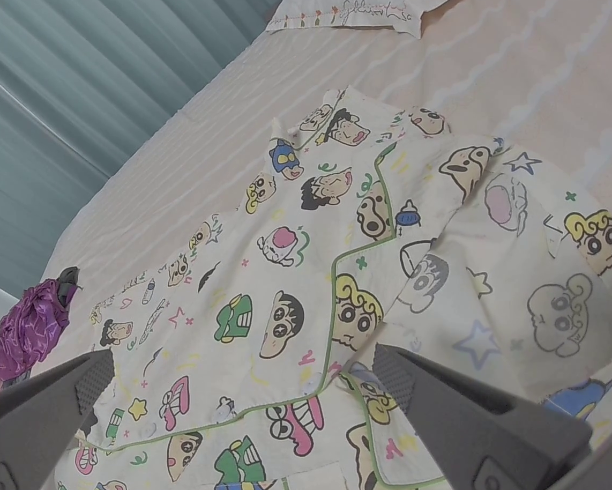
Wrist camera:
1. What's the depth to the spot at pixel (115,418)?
237 millimetres
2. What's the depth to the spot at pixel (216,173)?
440 millimetres
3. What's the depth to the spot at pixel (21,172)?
1065 millimetres
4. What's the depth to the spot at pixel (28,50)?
721 millimetres
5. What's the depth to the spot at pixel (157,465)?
185 millimetres
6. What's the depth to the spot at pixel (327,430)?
152 millimetres
